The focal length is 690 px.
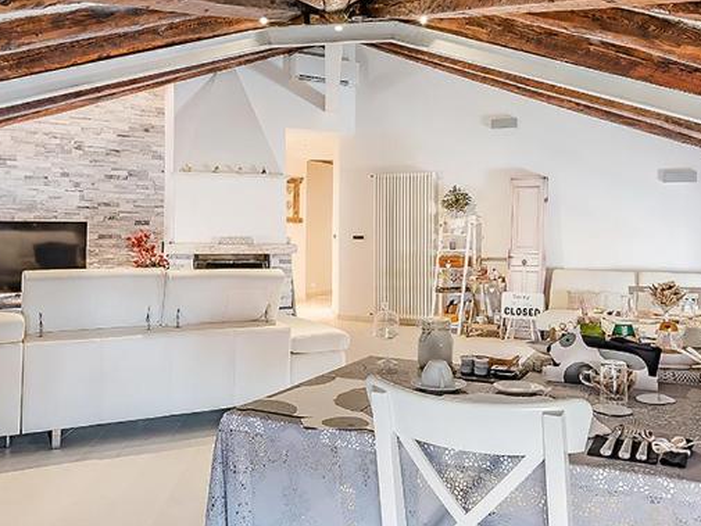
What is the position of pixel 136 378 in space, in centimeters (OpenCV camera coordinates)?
(-127, 68, 419)

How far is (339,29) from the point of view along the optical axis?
5417 millimetres

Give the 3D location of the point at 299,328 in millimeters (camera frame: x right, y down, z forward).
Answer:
(-358, 458, 4937)

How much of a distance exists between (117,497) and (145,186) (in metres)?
5.46

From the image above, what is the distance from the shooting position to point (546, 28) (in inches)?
164

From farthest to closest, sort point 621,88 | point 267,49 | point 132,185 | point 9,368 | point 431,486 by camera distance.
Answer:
point 132,185, point 267,49, point 621,88, point 9,368, point 431,486

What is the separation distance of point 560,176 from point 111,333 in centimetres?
574

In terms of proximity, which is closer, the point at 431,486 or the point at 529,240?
the point at 431,486

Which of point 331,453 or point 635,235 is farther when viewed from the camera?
point 635,235

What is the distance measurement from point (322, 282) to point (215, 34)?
7567mm

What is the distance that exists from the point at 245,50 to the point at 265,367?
2.70 metres

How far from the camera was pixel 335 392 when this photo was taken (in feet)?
6.57

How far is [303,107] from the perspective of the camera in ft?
29.3

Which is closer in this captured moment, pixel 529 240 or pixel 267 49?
pixel 267 49

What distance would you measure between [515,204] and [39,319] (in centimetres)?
579

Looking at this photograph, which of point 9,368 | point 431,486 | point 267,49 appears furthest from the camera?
point 267,49

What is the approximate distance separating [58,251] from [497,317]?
16.5ft

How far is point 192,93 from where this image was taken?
8.29 metres

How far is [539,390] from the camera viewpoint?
1890 millimetres

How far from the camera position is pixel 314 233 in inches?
468

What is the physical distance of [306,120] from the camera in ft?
29.4

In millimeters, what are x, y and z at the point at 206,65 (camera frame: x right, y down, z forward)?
(-1451, -1997, 7017)

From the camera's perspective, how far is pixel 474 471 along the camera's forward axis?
1.52m
